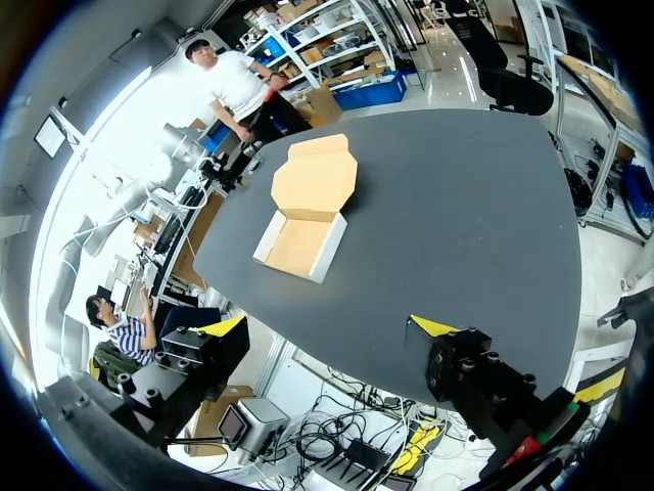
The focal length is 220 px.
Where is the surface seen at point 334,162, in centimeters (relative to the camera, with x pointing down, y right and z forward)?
(-18.2, 1.1, 44.1)

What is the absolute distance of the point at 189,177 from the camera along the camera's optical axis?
2233 mm

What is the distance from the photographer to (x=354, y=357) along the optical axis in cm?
31.3

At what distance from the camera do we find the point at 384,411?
750mm

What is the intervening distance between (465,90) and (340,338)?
101.50 inches

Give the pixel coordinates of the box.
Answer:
[308,205]

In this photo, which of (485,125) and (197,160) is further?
(197,160)

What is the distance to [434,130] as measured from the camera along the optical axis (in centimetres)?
44.9

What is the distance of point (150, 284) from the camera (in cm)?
112.3

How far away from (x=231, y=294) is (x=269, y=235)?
0.658 feet

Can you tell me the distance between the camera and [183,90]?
223.1 cm

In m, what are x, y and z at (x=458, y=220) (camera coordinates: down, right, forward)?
(-0.045, 0.225, 0.326)

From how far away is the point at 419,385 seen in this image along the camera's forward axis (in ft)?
0.794

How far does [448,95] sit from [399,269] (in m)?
2.315

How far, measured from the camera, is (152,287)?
3.589 ft

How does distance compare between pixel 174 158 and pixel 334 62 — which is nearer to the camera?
pixel 174 158

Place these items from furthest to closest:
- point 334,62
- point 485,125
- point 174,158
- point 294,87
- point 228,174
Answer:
point 294,87 > point 334,62 > point 228,174 > point 174,158 > point 485,125

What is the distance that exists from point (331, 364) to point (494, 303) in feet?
0.911
